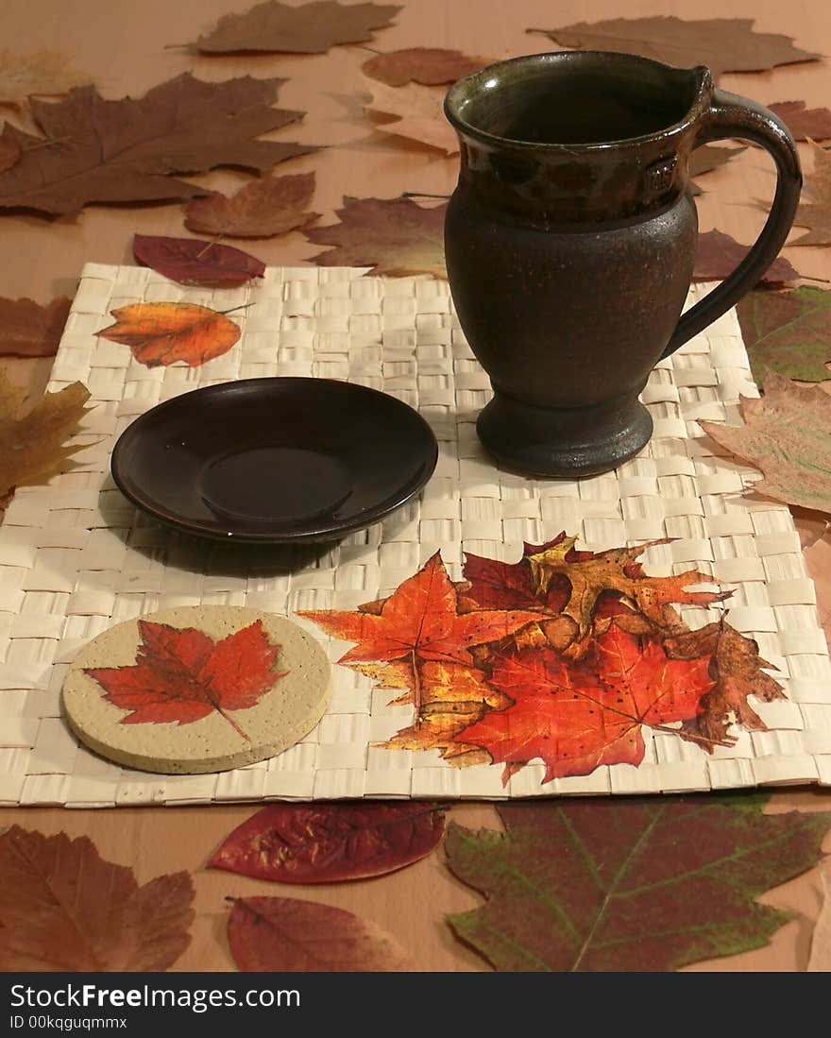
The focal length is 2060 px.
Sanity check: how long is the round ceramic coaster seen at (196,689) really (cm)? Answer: approximately 8.7 centimetres
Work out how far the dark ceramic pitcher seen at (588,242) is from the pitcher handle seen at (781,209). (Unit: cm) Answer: approximately 8.1 centimetres
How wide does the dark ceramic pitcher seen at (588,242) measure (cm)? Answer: approximately 11.5 centimetres
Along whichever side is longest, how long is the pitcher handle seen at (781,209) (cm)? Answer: approximately 9.5 centimetres
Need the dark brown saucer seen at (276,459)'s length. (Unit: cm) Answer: approximately 12.3 centimetres
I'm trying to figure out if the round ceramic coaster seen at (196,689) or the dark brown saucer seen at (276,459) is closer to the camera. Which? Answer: the round ceramic coaster
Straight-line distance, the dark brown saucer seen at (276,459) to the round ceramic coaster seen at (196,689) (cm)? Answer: approximately 13.1 centimetres
